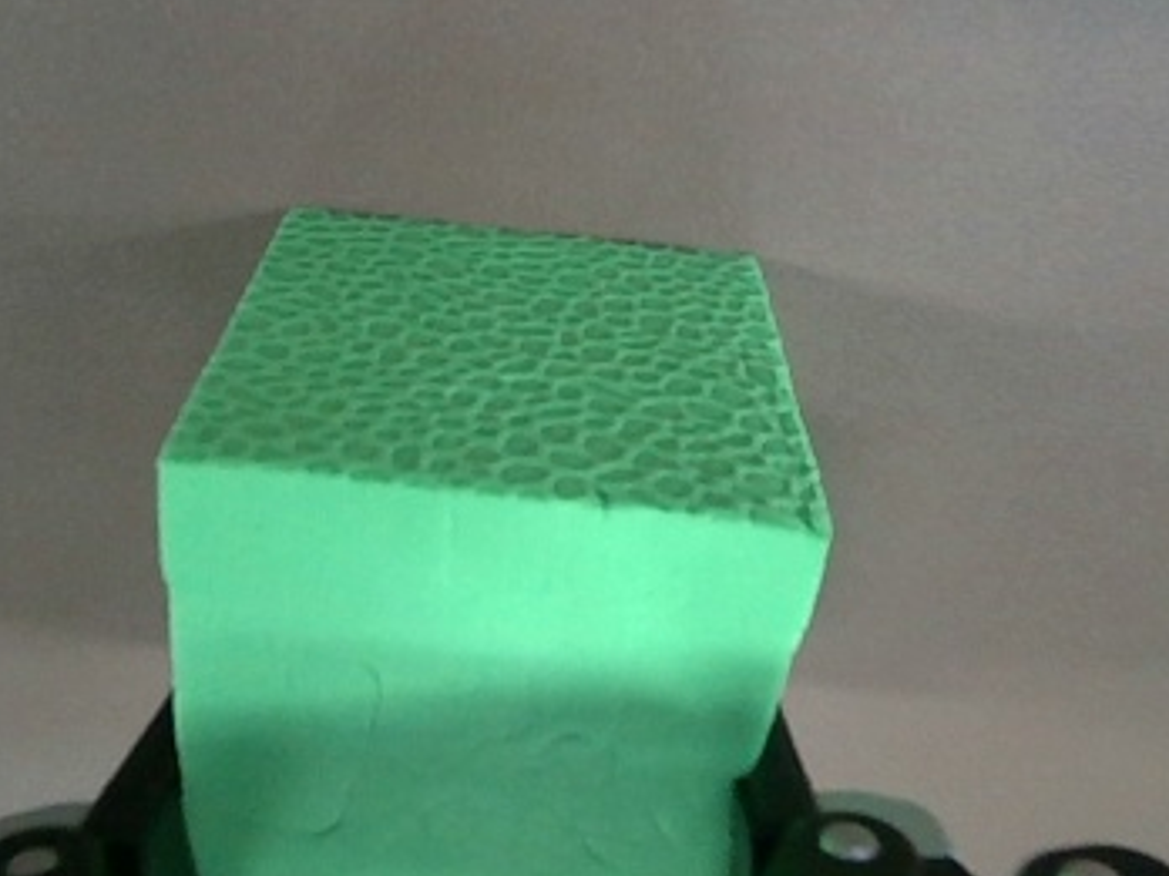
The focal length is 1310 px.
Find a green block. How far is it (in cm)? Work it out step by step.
Location: (495, 511)
Opposite edges: (165, 575), (800, 634)
Size in the image = √((800 − 165)² + (634 − 575)²) = 638 px
Actual size ≈ 5.7 cm
Distance = focal length × actual size / size in the image = 1310 × 5.7 / 638 = 11.7 cm
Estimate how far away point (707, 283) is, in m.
0.157
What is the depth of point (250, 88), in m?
0.158
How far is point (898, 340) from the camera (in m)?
0.171
